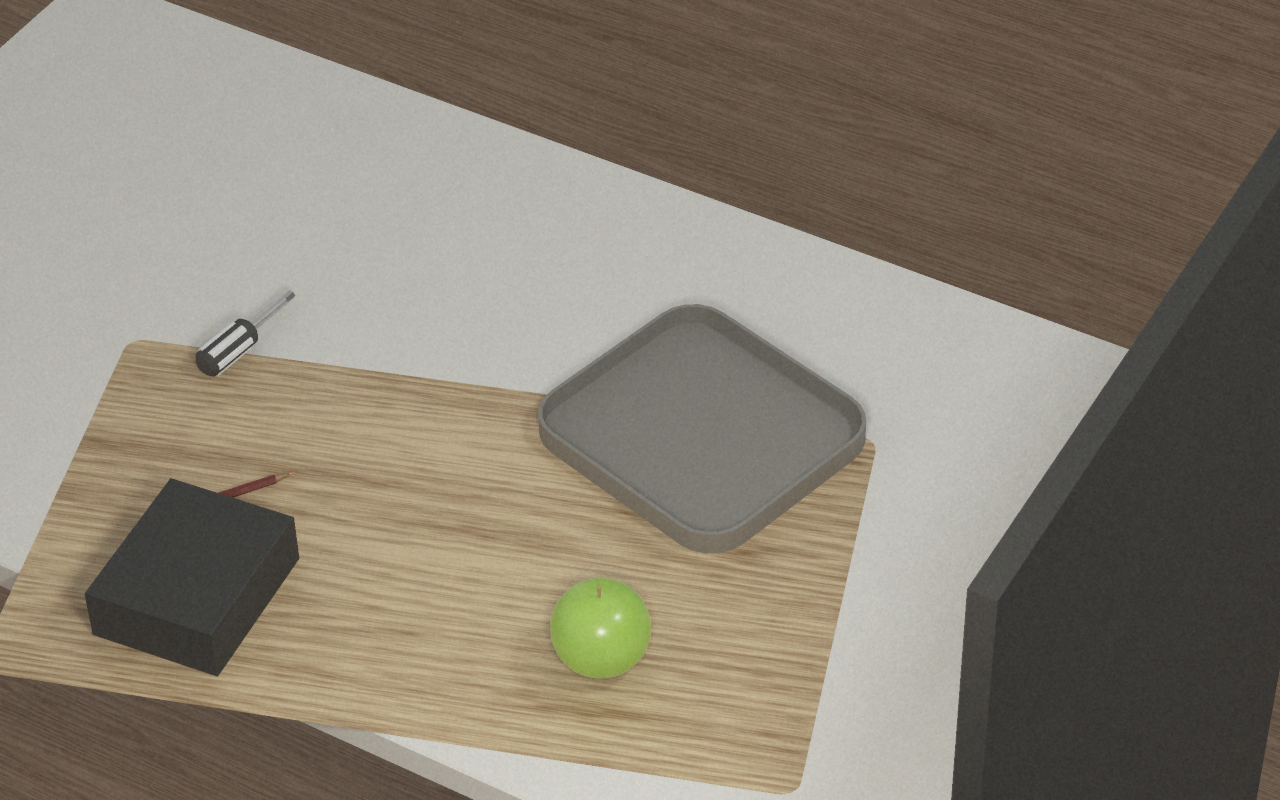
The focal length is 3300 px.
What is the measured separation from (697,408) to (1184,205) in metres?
1.327

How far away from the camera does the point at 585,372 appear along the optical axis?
264.9cm

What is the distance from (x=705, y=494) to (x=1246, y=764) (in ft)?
2.006

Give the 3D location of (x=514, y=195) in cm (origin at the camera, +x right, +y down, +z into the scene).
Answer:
(-10.8, -17.6, 283.5)

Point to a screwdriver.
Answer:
(235,340)

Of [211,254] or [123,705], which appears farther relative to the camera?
[123,705]

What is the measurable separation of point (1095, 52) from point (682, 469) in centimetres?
158.7

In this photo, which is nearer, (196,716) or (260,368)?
(260,368)

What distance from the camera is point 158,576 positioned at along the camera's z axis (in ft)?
8.069

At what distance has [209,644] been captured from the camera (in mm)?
2426

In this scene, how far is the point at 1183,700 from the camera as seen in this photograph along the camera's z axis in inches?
99.53

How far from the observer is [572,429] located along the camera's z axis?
262.6 cm

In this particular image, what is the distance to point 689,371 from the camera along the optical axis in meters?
2.670

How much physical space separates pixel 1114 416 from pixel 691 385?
26.05 inches

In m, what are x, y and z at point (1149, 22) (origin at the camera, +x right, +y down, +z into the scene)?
(0.626, -0.464, 4.053)

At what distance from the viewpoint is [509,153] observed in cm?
287.4

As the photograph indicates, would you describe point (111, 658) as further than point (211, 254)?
No

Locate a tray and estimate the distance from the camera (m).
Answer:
(702,427), 2.624 m

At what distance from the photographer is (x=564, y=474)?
259.4cm
